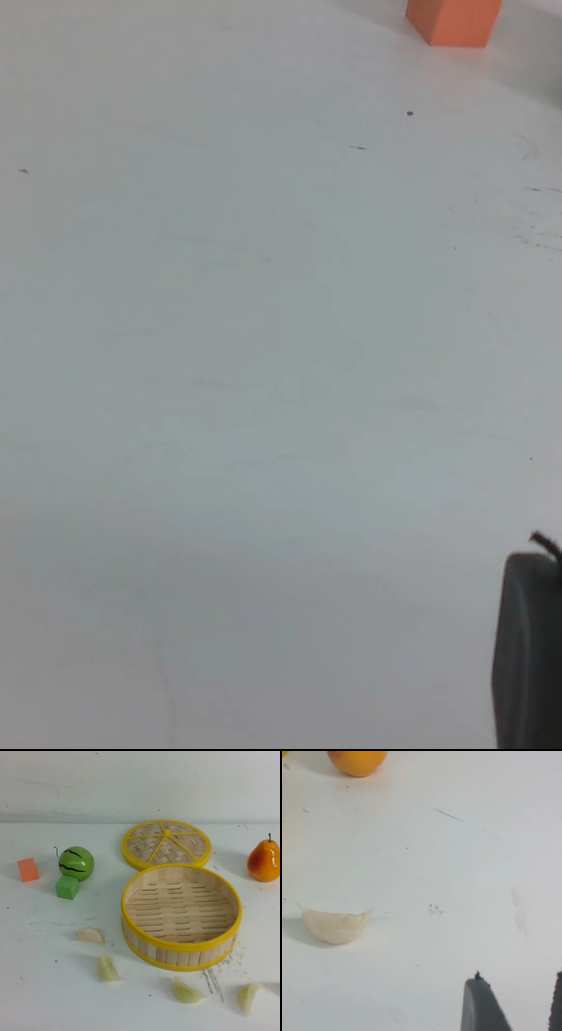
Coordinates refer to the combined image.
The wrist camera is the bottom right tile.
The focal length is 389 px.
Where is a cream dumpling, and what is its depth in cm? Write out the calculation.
Pixel: (334, 925)
Edges: (332, 944), (334, 913)
Apparent span = √((334 - 332)² + (944 - 913)²) = 31 px
Actual span ≈ 2.3 cm
Depth = focal length × actual span / apparent span = 389 × 2.3 / 31 = 28.9 cm
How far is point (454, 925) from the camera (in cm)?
30.3
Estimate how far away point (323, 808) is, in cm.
45.7
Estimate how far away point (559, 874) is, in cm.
33.8
